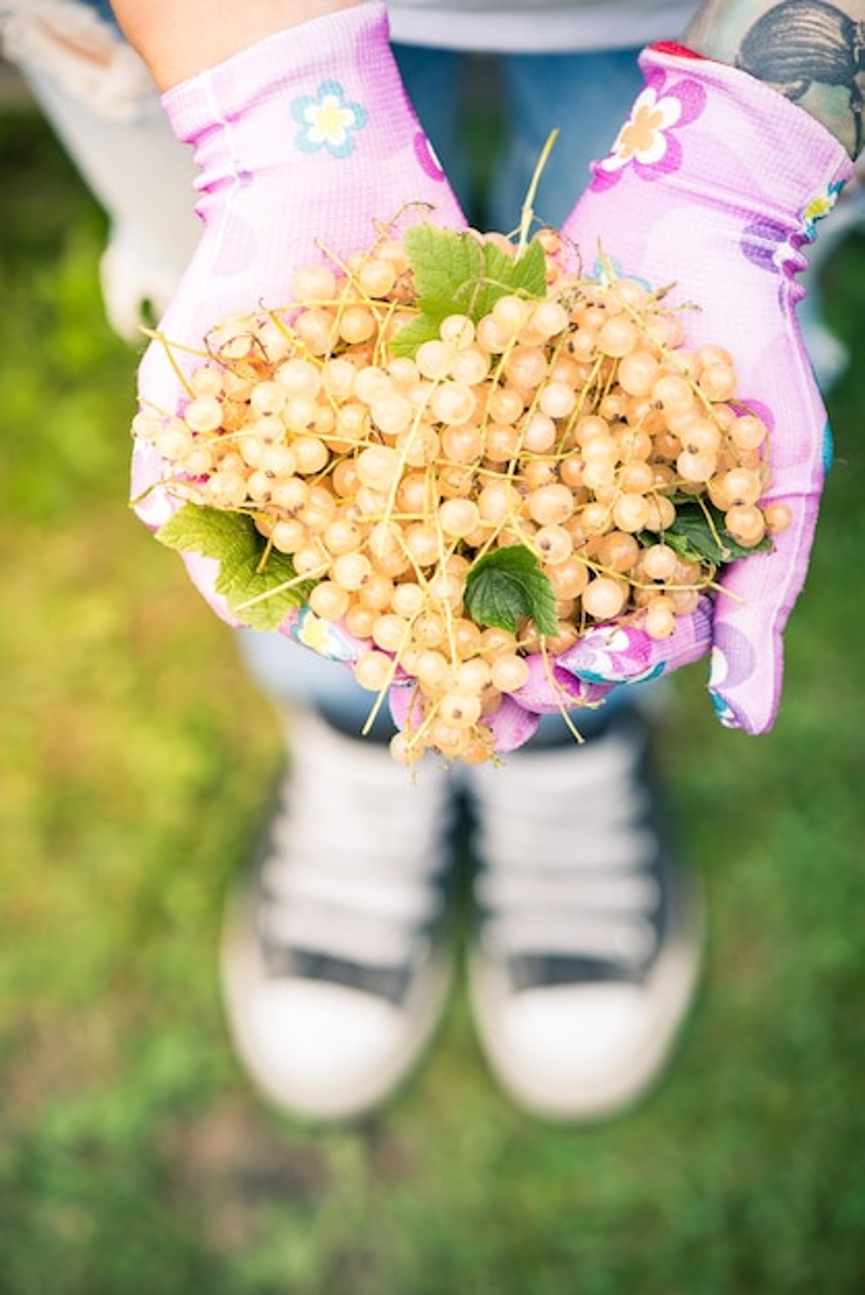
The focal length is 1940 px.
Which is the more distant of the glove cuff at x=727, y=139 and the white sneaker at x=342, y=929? the white sneaker
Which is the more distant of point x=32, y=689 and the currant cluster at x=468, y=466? point x=32, y=689
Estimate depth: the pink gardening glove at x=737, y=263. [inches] 23 in
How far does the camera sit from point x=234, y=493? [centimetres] 54 cm
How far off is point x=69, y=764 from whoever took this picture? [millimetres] 957 mm
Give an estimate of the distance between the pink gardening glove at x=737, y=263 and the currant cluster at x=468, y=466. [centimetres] 12 cm
